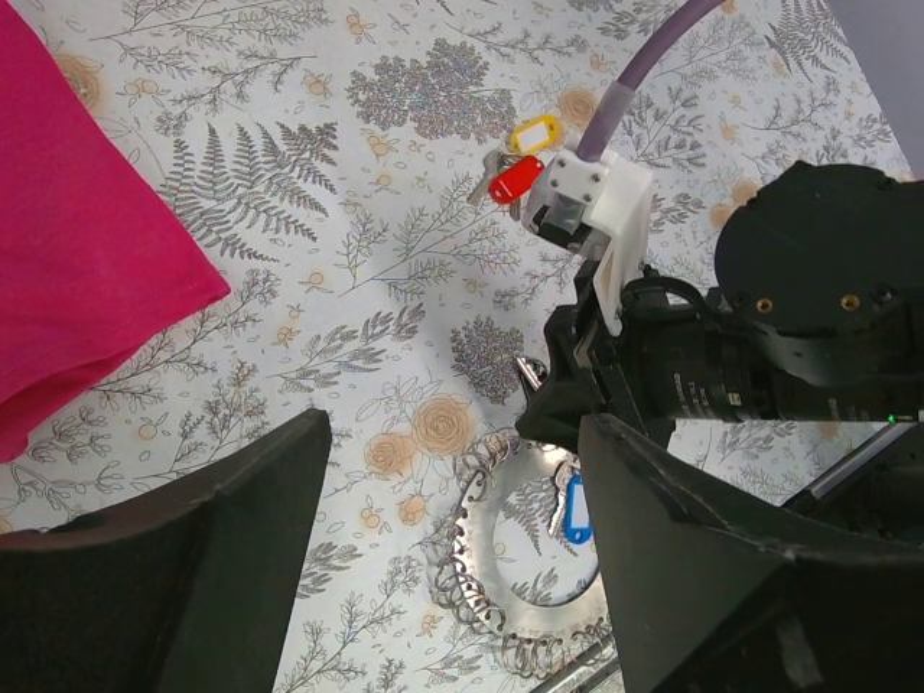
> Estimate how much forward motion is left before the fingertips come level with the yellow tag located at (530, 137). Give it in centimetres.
About 32.5 centimetres along the axis.
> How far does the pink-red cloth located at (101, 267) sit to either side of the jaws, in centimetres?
It comes to 19.5 centimetres left.
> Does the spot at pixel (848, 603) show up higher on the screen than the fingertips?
No.
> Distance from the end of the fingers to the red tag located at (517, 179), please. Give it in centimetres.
It's 31.3 centimetres.
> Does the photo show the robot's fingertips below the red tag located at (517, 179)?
Yes.
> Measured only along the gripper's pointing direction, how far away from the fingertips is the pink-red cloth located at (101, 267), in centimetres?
It's 15.0 centimetres.
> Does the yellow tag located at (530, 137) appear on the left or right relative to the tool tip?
My answer: right.
